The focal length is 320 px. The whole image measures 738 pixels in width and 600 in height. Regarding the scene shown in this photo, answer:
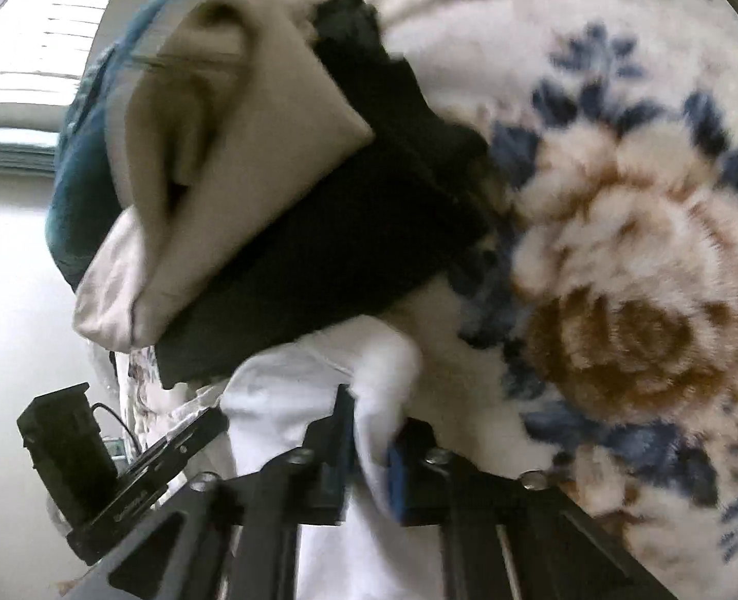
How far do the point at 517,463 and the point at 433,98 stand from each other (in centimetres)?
20.2

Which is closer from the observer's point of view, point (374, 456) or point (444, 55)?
point (374, 456)

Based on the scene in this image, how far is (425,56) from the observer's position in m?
0.161

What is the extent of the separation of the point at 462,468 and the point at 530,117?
16.4 centimetres

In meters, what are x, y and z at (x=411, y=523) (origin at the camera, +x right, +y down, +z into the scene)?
(0.011, 0.057, 0.065)

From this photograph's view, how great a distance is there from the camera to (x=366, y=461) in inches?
3.44

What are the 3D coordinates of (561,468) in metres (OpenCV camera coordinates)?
(0.078, 0.066, 0.095)

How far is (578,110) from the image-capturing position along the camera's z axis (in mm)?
112

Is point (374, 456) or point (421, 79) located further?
point (421, 79)

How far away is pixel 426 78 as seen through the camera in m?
0.162

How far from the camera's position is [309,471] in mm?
74

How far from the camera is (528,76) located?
127 millimetres

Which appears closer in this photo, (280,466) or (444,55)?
(280,466)

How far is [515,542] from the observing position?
53mm

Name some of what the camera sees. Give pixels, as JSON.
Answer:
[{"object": "fluffy floral blanket", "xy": [628, 282]}]

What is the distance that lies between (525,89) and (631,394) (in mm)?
159

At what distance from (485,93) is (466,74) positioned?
0.020 metres

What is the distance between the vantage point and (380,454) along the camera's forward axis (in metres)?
0.088
